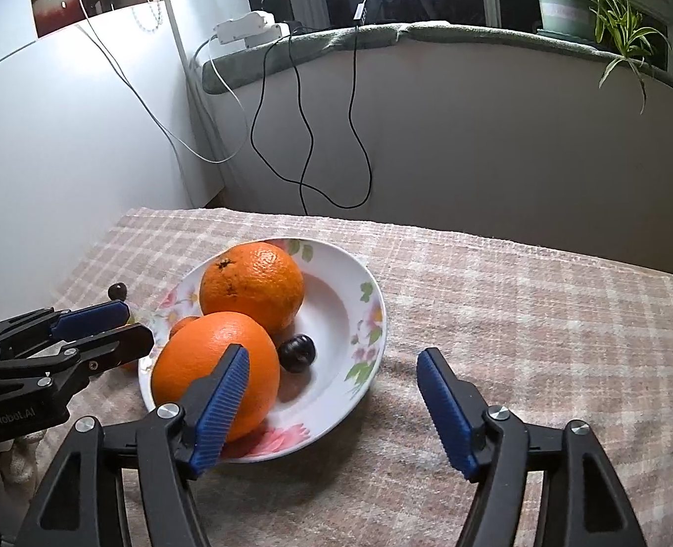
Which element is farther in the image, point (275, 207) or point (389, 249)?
point (275, 207)

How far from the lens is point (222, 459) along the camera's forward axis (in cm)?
12.7

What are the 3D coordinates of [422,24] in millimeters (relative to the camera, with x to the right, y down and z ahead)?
(136, -383, 339)

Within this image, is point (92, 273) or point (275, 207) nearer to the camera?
point (92, 273)

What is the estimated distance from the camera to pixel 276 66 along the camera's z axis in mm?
447

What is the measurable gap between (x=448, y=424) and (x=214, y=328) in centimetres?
11.3

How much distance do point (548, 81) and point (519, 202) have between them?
0.777 ft

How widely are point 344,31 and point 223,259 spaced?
43.6 centimetres

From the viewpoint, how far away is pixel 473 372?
17.5cm

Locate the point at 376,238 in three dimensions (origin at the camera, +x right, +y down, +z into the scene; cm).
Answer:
(3.8, -3.3, 28.5)

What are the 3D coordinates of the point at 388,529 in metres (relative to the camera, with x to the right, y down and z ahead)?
(0.028, 0.134, 0.116)

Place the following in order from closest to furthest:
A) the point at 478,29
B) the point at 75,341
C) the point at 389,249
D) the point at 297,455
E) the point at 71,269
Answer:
the point at 75,341, the point at 297,455, the point at 389,249, the point at 478,29, the point at 71,269

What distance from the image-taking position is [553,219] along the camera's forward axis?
1.556 feet

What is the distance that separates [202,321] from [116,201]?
478 millimetres

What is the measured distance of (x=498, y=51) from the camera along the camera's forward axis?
32.0cm

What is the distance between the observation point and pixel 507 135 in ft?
1.352

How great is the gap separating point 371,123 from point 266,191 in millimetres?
304

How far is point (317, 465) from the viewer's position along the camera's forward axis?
0.492ft

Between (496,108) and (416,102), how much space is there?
135 mm

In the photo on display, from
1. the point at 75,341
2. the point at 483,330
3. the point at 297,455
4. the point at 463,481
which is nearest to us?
the point at 75,341

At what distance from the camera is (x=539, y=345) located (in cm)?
17.7

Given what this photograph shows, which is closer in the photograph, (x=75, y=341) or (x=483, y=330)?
(x=75, y=341)

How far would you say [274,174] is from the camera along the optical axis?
2.062 ft
